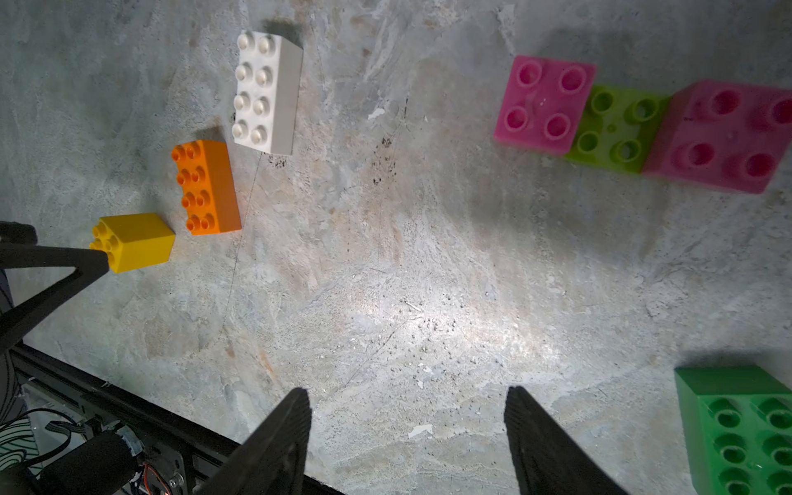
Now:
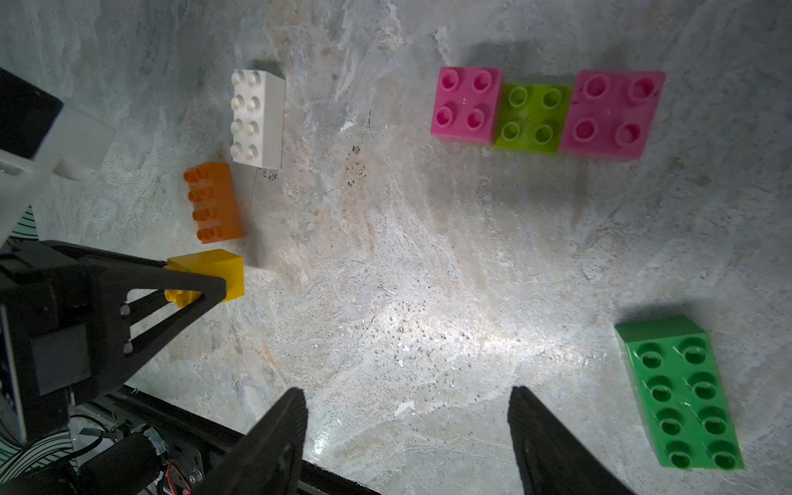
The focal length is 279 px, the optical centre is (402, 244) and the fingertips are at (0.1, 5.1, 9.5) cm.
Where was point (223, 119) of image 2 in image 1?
[221, 90]
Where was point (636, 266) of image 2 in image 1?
[710, 308]
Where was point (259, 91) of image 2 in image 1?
[272, 60]
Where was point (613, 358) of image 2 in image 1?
[667, 402]
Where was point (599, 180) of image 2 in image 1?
[681, 208]
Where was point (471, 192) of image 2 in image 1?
[523, 205]
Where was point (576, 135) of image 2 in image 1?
[687, 159]
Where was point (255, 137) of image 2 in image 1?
[265, 116]
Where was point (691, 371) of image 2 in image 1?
[771, 433]
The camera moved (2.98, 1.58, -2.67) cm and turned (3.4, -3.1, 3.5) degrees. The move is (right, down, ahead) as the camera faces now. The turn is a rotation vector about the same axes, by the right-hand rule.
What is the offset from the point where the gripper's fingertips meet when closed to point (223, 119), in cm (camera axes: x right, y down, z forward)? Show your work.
Same point in image 1: (221, 90)
Lens distortion: small
Without the rotation = (221, 90) rotated by (-3.4, 3.1, -3.5) degrees = (239, 126)
Shift in x = 239 - 223 = 16 px
Pixels from centre = 239 - 402 = -163 px
Depth = (focal length * move right - pixels from centre * move ahead) / shift = (279 * 2.98 - (-163) * (-2.67)) / 16 = (831.42 - 435.21) / 16 = 396.21 / 16 = 24.8 cm
Right of the camera ~ -16.0 cm
Down from the camera ~ -10.3 cm
Offset = (right, down, depth) - fingertips = (-16.0, -10.3, 24.8) - (0.1, 5.1, 9.5) = (-16.1, -15.4, 15.3) cm
Is that point where the fingertips would close? no
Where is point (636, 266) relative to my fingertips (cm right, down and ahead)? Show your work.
Same point in image 1: (710, 308)
Lens distortion: small
Without the rotation = (710, 308) rotated by (-3.4, 3.1, -3.5) degrees = (755, 309)
Shift in x = 755 - 636 = 119 px
Pixels from centre = 755 - 402 = 353 px
Depth = (focal length * move right - pixels from centre * move ahead) / shift = (279 * 2.98 - 353 * (-2.67)) / 119 = (831.42 - (-942.51)) / 119 = 1773.93 / 119 = 14.9 cm
Right of the camera = (x - centre x) * depth / focal length = (636 - 402) * 14.9 / 279 = 12.5 cm
Down from the camera = (y - centre y) * depth / focal length = (266 - 244) * 14.9 / 279 = 1.2 cm
Offset = (right, down, depth) - fingertips = (12.5, 1.2, 14.9) - (0.1, 5.1, 9.5) = (12.4, -3.9, 5.4) cm
Is that point where the fingertips would close? no
